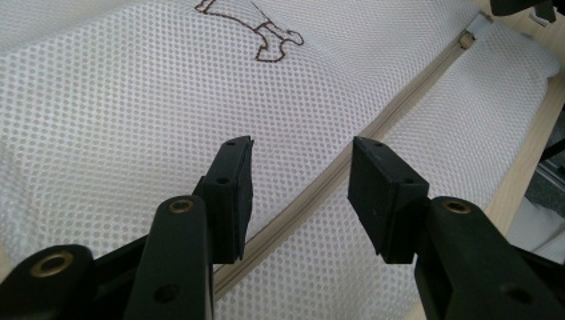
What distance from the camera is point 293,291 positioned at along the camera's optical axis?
0.473 feet

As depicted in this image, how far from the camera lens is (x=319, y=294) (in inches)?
5.71

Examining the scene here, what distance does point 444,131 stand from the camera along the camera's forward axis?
208 millimetres

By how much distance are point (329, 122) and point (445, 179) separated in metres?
0.087

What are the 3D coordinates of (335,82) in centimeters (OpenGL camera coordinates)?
(3.6, 5.3, -19.7)

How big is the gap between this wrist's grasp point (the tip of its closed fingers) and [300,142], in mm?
66

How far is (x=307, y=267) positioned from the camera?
150 millimetres

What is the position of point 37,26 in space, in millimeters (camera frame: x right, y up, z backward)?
(-154, 85, -181)

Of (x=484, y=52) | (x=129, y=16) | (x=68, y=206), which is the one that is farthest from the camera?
(x=484, y=52)

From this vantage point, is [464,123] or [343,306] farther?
[464,123]

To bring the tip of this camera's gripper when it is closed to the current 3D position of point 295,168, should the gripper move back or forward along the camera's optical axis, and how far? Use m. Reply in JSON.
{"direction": "forward", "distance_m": 0.057}

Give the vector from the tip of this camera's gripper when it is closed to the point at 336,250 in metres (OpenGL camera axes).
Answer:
(0.019, -0.046, -0.044)

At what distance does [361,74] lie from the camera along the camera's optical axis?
0.692ft

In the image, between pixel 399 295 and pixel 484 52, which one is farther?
pixel 484 52

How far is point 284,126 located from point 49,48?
14.1 cm

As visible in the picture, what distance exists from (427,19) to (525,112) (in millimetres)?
113

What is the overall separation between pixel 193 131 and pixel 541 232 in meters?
0.343

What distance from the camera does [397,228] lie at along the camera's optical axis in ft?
0.262

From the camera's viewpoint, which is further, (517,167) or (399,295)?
(517,167)

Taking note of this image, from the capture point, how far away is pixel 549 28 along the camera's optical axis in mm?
296

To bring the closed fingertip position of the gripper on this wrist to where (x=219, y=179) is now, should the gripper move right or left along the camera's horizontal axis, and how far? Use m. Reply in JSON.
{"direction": "left", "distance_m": 0.027}

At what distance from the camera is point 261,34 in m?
0.199

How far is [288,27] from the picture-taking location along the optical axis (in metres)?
0.214

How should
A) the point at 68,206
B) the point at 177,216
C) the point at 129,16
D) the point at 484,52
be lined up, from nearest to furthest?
the point at 177,216 → the point at 68,206 → the point at 129,16 → the point at 484,52

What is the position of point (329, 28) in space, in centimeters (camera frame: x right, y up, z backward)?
(3.8, 10.6, -23.2)

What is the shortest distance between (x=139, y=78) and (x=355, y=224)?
154 mm

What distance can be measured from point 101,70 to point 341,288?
7.15 inches
